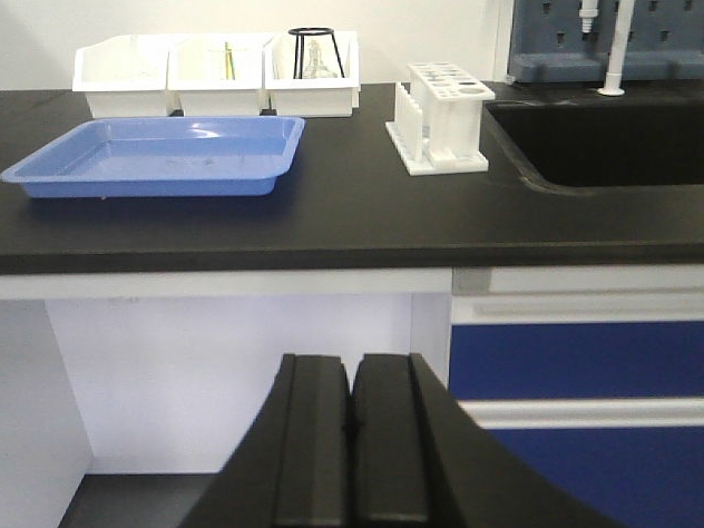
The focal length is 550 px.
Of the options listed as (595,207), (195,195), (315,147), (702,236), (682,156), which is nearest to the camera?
(702,236)

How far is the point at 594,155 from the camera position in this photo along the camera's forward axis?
3.347ft

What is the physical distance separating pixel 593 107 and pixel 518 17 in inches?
9.97

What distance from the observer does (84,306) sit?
3.338 ft

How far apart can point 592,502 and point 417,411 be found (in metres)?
0.72

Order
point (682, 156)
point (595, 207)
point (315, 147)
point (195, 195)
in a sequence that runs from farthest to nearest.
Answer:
point (682, 156) → point (315, 147) → point (195, 195) → point (595, 207)

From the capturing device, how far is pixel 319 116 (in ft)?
3.09

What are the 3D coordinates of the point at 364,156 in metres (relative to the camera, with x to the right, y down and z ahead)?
(0.017, -0.147, 0.751)

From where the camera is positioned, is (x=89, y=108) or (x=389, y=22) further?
(x=389, y=22)

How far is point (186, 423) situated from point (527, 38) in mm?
1046

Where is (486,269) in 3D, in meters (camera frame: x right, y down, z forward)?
(0.134, 0.005, 0.553)

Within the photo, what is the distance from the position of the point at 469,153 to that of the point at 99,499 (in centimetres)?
105.7

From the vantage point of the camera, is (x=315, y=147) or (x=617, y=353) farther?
(x=315, y=147)

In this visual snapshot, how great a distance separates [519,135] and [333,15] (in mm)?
451

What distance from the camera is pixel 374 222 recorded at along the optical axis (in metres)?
0.57

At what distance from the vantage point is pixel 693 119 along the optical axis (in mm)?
986

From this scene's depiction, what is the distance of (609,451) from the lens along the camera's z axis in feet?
2.22

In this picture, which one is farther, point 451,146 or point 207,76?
point 207,76

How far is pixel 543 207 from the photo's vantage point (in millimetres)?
595

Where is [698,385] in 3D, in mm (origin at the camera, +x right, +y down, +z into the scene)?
(389, 137, 628)

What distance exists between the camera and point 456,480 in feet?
0.25

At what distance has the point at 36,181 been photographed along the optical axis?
2.030 ft

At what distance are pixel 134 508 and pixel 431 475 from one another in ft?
4.19
